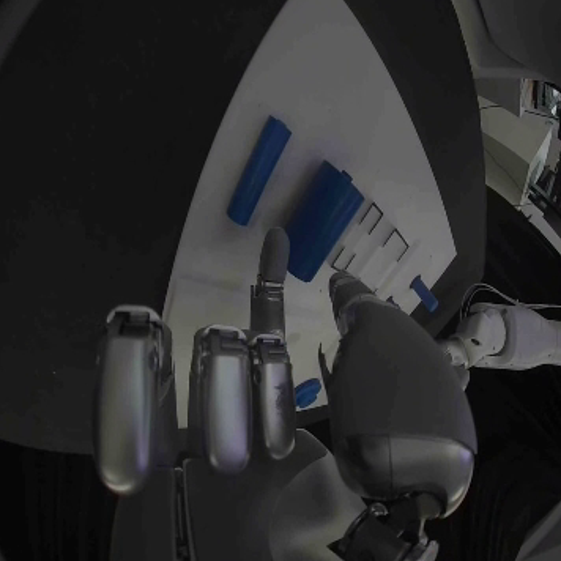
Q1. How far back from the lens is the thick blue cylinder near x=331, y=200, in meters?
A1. Around 0.119 m.

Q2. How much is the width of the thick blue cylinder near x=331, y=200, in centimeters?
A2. Around 3.1 cm across.

